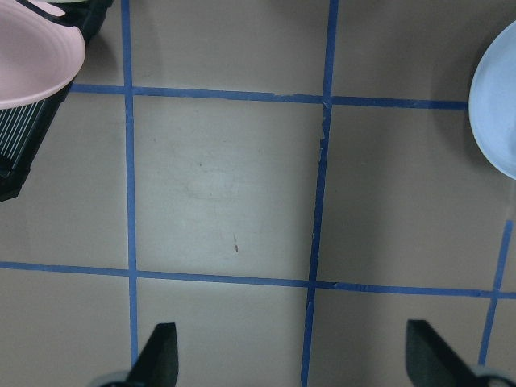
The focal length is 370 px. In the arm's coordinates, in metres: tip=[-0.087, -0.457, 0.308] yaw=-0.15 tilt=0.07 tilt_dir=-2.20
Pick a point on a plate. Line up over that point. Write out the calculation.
Plate: at (42, 52)
Where the gripper would land: (279, 195)
Gap right in the picture ~ -0.256 m
Gap up in the picture ~ 0.174 m
Picture right, in the arm's axes = (cos(yaw), sin(yaw)) = (cos(-0.15), sin(-0.15)) = (0.989, -0.149)
Picture up, in the arm's axes = (-sin(yaw), cos(yaw)) = (0.149, 0.989)
Move = gap right * picture right + gap up * picture up = -0.256 * (0.989, -0.149) + 0.174 * (0.149, 0.989) = (-0.227, 0.210) m
Goal = tip + move = (-0.087, -0.457) + (-0.227, 0.210) = (-0.314, -0.247) m
Length of the move = sqrt((-0.227)**2 + 0.210**2) = 0.309 m
Lined up to begin with (within 0.02 m)? 0.309 >= 0.02, so no
